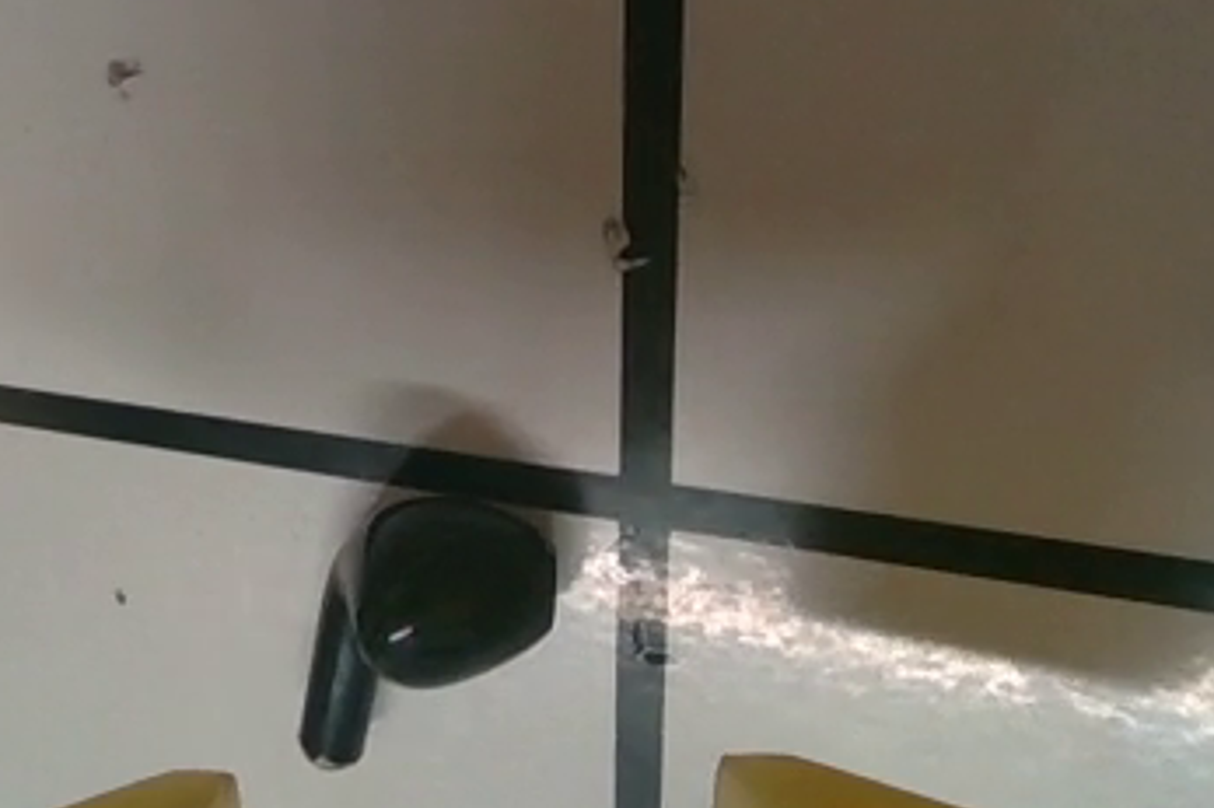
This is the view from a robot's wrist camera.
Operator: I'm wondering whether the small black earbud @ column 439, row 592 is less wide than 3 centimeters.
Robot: yes
